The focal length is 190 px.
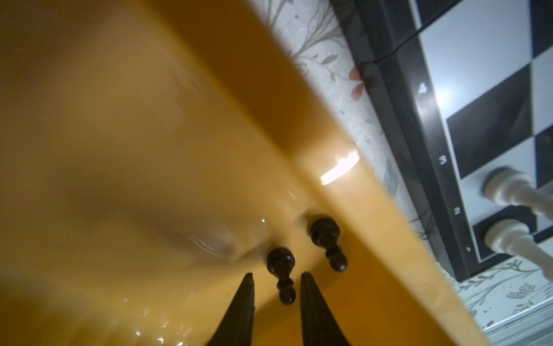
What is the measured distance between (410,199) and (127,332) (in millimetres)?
182

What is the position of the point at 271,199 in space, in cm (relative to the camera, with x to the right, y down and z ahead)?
(-0.3, 1.2, 9.4)

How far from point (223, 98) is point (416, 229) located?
0.428 ft

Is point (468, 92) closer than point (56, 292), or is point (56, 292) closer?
point (468, 92)

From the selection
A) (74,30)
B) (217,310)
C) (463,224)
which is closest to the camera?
(74,30)

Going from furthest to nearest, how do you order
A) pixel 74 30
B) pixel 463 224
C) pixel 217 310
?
pixel 217 310
pixel 463 224
pixel 74 30

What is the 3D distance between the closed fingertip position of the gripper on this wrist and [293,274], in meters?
0.028

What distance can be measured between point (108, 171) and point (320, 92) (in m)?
0.093

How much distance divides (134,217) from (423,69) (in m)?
0.129

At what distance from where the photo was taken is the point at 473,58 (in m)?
0.066

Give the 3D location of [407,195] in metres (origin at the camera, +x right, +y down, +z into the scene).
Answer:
(0.073, 0.011, 0.108)

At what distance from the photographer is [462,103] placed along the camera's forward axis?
0.072 m

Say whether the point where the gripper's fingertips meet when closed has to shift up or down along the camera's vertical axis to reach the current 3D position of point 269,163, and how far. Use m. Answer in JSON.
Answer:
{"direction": "up", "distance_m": 0.055}

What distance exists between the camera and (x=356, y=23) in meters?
0.063

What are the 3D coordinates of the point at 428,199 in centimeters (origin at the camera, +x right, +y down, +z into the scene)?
(7.2, 1.2, 9.2)

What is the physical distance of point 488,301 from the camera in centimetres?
16.6

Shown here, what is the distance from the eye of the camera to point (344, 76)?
0.259 ft

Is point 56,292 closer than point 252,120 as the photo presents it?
No

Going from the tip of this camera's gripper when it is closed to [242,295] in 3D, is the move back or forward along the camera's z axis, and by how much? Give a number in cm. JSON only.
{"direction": "back", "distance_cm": 1.7}

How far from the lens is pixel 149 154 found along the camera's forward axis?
0.079 metres

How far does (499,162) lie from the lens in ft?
0.280

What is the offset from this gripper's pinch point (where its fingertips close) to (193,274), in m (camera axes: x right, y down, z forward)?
(-0.046, 0.002, 0.015)

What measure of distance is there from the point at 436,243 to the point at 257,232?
0.107 metres

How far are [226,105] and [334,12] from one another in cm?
5.0

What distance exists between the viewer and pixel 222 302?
0.121 metres

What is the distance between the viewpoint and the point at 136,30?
0.063m

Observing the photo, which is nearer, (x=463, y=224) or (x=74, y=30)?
(x=74, y=30)
